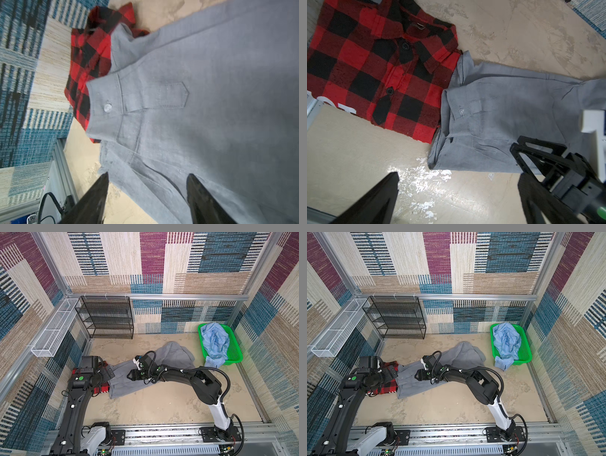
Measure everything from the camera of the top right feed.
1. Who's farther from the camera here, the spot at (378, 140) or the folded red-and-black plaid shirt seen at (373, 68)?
spot at (378, 140)
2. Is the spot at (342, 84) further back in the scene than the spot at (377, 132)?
no
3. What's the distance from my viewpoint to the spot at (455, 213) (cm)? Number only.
28.4
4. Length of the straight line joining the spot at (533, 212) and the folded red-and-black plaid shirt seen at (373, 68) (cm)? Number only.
27.7
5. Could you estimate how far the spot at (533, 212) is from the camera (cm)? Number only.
8.3
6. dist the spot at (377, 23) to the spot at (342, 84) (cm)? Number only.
11.8
